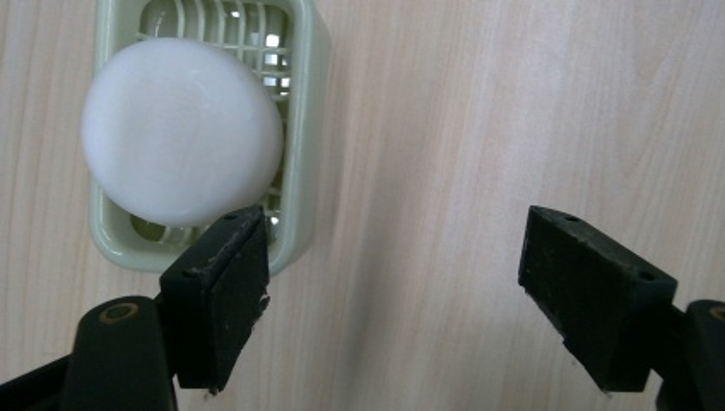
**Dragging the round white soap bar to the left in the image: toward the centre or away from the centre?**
away from the centre

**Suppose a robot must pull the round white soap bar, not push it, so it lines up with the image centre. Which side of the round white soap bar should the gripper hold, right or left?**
right

